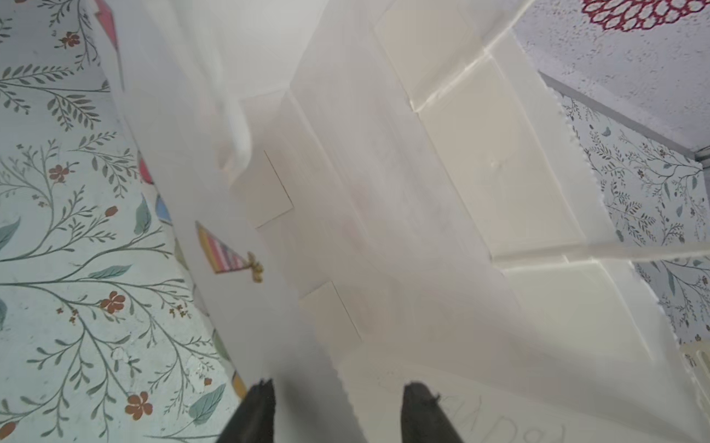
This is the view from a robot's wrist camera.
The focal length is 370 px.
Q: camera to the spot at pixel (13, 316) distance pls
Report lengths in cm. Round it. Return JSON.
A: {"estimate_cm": 26}
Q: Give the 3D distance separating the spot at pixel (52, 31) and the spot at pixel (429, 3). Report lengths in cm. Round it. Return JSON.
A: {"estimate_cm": 34}
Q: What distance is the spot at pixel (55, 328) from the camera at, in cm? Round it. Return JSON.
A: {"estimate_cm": 27}
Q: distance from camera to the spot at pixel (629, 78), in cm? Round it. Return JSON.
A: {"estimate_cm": 61}
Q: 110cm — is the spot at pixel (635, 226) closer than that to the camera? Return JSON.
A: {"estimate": true}
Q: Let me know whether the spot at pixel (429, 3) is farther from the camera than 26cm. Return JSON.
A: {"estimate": false}
